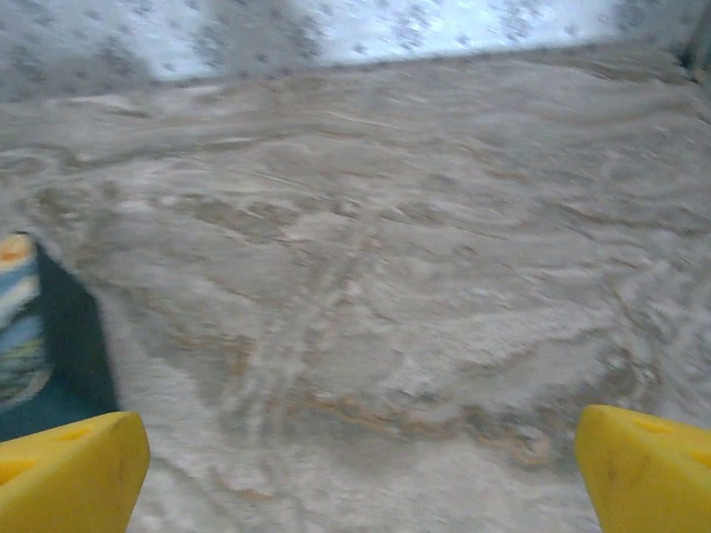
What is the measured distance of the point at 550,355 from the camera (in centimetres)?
26.8

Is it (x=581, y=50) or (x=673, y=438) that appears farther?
(x=581, y=50)

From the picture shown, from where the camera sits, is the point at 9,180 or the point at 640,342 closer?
the point at 640,342

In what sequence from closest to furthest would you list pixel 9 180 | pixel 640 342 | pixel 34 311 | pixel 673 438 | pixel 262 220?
pixel 673 438, pixel 34 311, pixel 640 342, pixel 262 220, pixel 9 180

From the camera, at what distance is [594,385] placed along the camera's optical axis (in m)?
0.254

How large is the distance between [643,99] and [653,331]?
258mm

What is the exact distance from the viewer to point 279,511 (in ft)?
0.764

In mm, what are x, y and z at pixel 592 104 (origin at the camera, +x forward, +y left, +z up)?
(412, -226, 155)

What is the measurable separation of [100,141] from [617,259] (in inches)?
19.98

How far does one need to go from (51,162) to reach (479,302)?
0.455m

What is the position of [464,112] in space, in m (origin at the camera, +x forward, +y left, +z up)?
(0.425, -0.106, 0.152)

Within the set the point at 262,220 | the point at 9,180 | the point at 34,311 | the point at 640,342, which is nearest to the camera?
the point at 34,311

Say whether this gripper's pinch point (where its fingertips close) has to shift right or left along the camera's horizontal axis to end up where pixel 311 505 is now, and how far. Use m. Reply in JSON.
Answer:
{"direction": "left", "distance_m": 0.026}

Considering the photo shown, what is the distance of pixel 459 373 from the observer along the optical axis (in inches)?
10.54

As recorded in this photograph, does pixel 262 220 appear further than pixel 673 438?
Yes

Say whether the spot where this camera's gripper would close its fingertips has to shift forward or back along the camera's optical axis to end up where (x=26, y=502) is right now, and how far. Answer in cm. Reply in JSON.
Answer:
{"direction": "back", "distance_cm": 3.1}

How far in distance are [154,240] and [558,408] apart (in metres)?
0.328

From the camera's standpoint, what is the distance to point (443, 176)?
14.75 inches

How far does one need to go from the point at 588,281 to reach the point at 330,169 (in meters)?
0.231

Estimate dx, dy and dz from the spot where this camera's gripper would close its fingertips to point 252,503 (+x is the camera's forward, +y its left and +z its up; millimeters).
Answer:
(143, 58, -95)

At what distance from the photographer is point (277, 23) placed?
47.6 cm

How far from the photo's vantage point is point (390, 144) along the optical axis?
0.407 m

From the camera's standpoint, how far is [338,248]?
13.36 inches

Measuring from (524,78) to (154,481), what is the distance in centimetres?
47.8

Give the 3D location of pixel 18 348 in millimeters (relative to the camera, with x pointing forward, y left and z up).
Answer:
(224, 177, -42)

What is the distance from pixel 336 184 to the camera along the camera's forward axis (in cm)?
38.3

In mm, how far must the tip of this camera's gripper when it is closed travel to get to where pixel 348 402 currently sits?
178
